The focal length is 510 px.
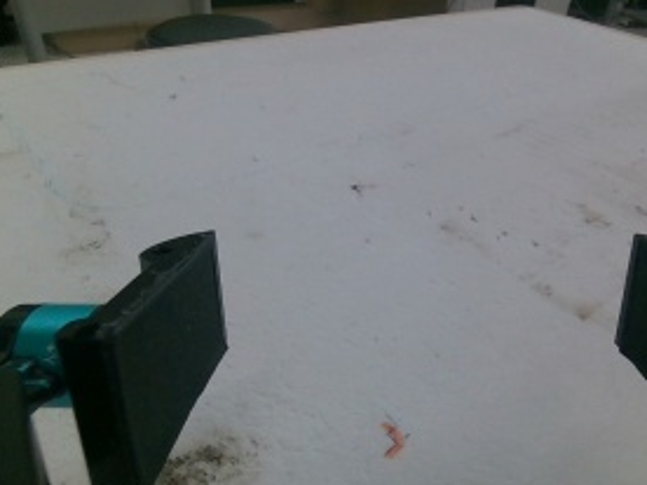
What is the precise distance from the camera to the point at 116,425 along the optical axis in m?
0.067

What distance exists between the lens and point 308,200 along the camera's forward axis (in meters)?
0.242

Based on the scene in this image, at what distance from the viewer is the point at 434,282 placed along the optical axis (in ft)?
0.647

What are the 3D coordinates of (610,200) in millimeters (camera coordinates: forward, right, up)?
(254, 151, 22)

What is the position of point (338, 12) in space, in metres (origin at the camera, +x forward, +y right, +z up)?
(2.569, 0.082, 1.147)

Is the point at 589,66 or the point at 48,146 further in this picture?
the point at 589,66

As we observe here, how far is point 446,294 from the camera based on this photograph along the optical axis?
191mm

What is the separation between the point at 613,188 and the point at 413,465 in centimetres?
20.6

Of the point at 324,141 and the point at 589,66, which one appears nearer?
the point at 324,141

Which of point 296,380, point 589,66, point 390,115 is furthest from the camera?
point 589,66

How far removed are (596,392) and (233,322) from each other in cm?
12.2

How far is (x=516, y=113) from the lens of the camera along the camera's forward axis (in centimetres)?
34.4

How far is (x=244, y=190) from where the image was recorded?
24.8 centimetres

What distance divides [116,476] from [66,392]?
0.043 ft

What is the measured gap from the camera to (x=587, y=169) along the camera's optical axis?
11.05 inches

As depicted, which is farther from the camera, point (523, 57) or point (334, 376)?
point (523, 57)

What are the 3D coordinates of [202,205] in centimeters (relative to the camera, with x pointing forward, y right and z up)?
(23.7, -5.4, 1.7)

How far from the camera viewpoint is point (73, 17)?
166.5cm

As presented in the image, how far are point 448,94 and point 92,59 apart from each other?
259mm

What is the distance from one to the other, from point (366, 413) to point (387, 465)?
1.7cm

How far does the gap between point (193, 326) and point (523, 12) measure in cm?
68.4

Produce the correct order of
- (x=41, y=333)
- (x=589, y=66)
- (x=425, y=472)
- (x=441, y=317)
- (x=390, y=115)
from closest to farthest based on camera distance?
(x=41, y=333)
(x=425, y=472)
(x=441, y=317)
(x=390, y=115)
(x=589, y=66)

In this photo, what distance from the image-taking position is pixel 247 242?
0.215 metres
